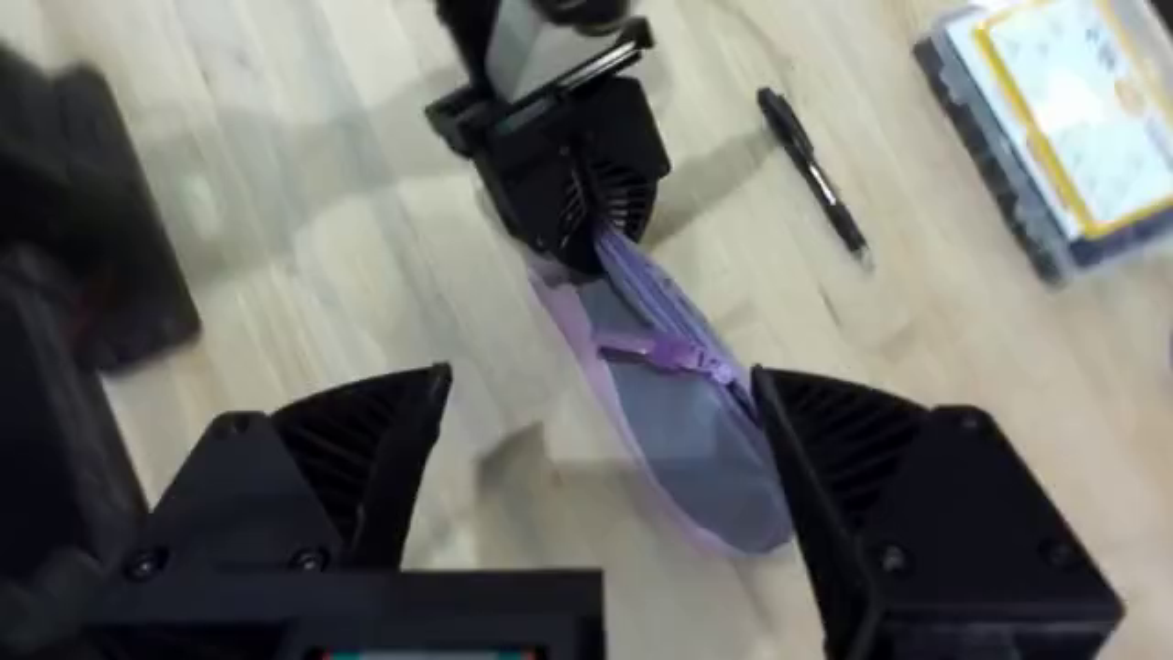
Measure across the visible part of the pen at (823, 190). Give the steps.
Actual size ≈ 14.3 cm
Edge pixels: (764, 88), (870, 270)
Apparent size = √((870 - 764)² + (270 - 88)²) = 211 px
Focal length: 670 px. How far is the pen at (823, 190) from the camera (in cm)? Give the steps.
Depth = focal length × actual size / apparent size = 670 × 14.3 / 211 = 45.4 cm
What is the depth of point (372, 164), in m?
0.454
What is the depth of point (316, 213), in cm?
44.9
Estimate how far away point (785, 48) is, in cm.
47.2
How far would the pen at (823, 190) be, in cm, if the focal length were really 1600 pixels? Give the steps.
Depth = focal length × actual size / apparent size = 1600 × 14.3 / 211 = 108.4 cm
